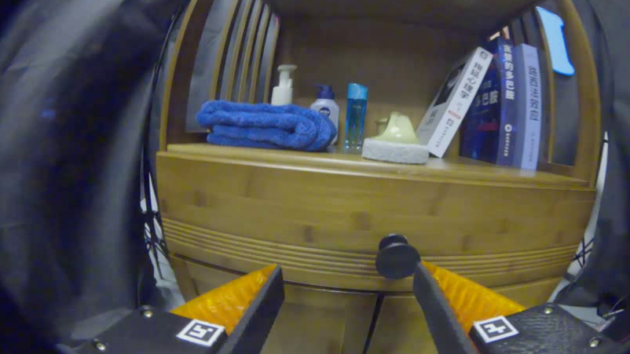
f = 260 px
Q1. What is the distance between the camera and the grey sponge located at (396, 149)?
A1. Around 24.7 centimeters.

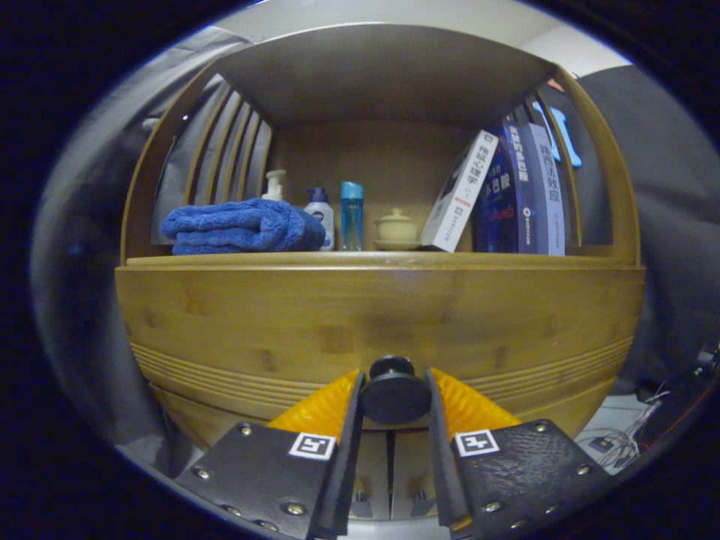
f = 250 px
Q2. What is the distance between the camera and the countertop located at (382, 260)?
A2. Around 15.3 centimeters.

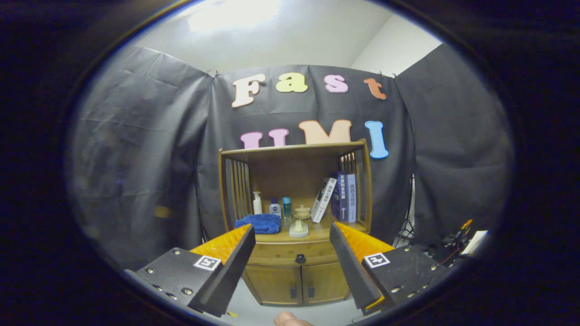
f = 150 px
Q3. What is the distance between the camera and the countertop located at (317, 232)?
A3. Around 54.6 centimeters.

